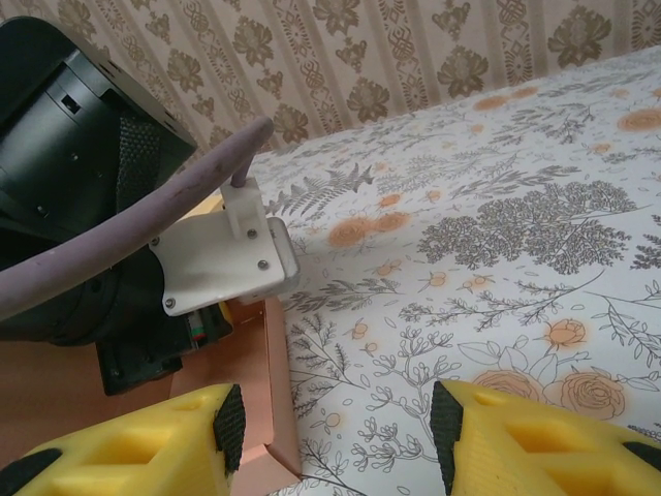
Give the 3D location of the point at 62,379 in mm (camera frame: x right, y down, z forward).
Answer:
(-153, 75, 225)

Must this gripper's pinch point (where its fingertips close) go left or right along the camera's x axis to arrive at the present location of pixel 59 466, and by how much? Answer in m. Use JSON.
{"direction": "left", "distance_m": 0.041}

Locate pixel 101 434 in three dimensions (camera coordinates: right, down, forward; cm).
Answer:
(-3.9, 3.2, 6.7)

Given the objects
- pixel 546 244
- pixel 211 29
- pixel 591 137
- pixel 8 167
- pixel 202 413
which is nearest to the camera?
pixel 202 413

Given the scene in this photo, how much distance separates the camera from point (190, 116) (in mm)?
723

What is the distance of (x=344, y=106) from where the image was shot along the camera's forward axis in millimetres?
638

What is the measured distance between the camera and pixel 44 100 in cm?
13.3

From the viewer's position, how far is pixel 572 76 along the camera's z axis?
474 millimetres

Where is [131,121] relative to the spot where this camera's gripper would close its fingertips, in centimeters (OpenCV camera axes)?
(-7.1, -7.9, 4.4)

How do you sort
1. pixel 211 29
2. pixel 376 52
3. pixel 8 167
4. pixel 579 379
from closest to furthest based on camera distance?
pixel 8 167, pixel 579 379, pixel 376 52, pixel 211 29

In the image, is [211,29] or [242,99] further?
[242,99]

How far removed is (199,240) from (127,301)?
0.152 feet

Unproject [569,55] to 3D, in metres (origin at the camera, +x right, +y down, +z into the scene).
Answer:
(0.305, -0.248, 0.515)

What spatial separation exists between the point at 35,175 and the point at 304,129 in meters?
0.58

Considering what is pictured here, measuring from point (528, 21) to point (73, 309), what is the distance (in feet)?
1.90

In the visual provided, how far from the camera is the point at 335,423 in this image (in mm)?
239

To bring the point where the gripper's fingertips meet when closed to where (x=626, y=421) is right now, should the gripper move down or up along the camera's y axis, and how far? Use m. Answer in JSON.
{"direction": "down", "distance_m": 0.044}

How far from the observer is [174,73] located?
677 mm

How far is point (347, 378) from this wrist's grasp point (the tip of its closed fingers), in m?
0.17

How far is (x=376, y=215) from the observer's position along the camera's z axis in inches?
15.73

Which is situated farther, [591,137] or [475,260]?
[591,137]

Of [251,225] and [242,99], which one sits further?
[242,99]

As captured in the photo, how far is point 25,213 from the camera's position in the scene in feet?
0.45

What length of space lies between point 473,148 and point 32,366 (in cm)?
41.6

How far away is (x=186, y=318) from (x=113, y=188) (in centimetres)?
9.6

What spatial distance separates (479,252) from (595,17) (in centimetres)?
39.4

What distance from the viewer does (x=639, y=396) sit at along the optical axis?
18.9 centimetres
